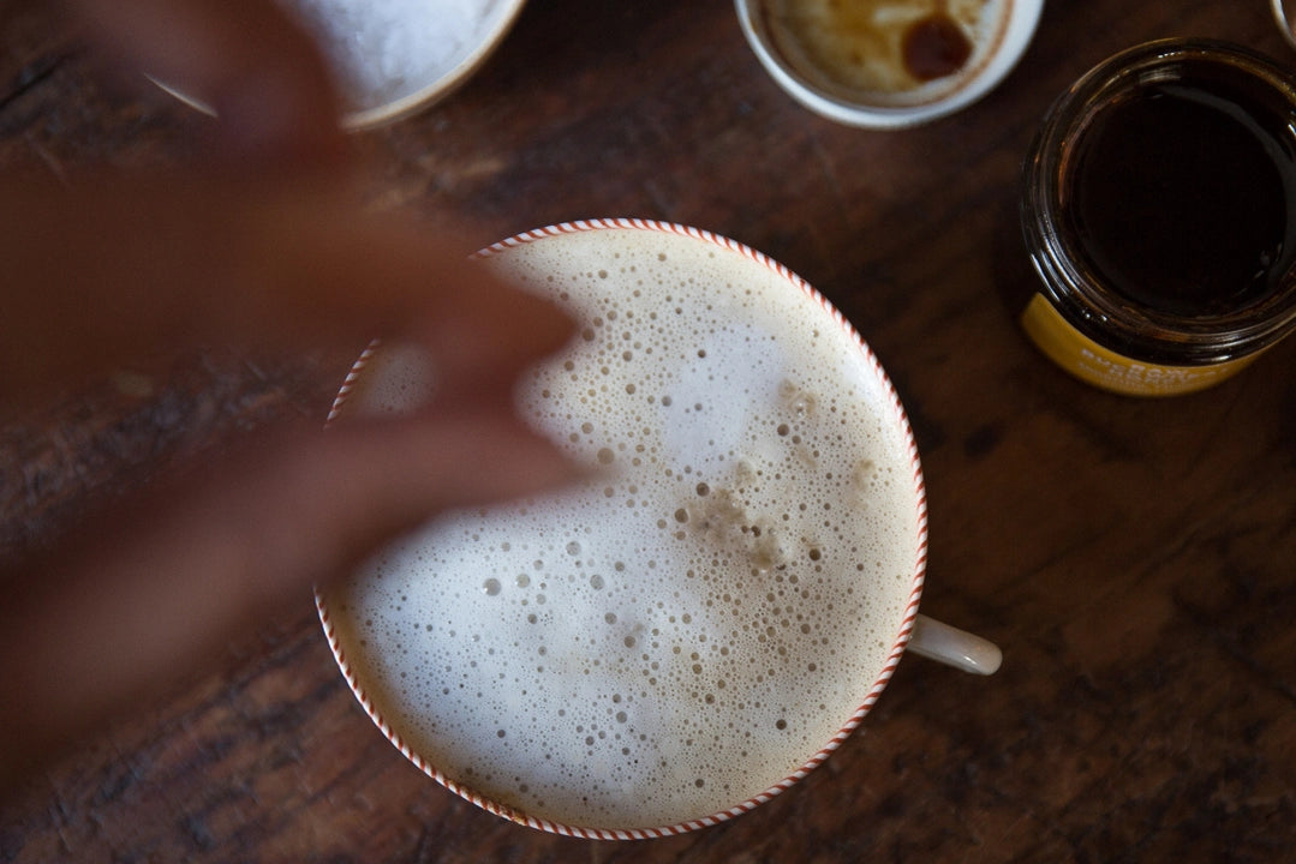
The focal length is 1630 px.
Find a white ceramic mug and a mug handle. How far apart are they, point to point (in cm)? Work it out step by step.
White ceramic mug: pixel (655, 552), depth ~ 32.5 cm
Mug handle: pixel (953, 647), depth ~ 31.8 cm
Gap across the image ~ 6.1 cm
Depth gap = 32.5 - 31.8 = 0.7 cm
Total distance = sqrt(gap across the image**2 + depth gap**2) = sqrt(6.1**2 + 0.7**2) = 6.1 cm
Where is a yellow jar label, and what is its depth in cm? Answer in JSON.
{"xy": [1112, 361], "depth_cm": 32.4}
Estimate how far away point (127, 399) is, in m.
0.36
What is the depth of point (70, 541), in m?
0.35
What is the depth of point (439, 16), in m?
0.36
